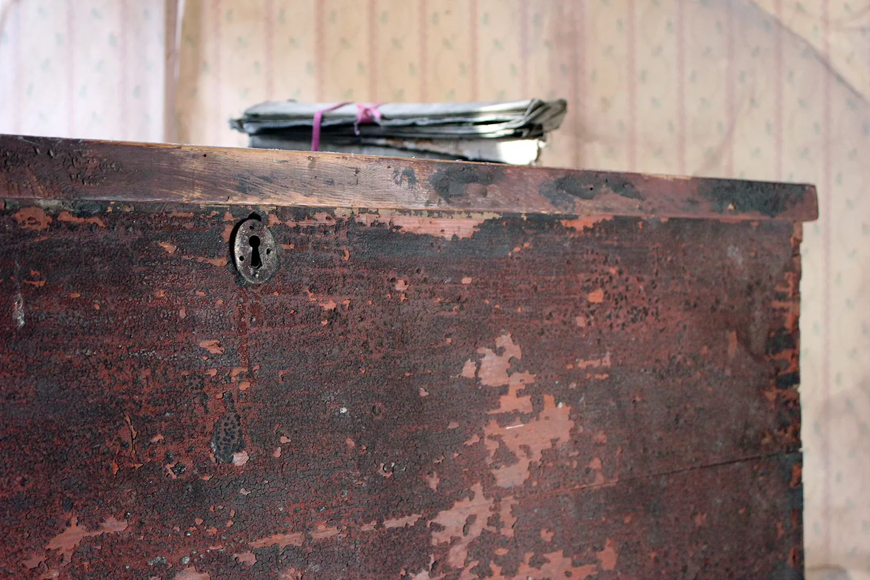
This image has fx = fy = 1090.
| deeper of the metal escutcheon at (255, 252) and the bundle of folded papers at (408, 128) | The bundle of folded papers |
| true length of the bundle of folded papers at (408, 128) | 0.322m |
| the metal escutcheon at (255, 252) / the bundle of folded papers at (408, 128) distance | 0.354m |
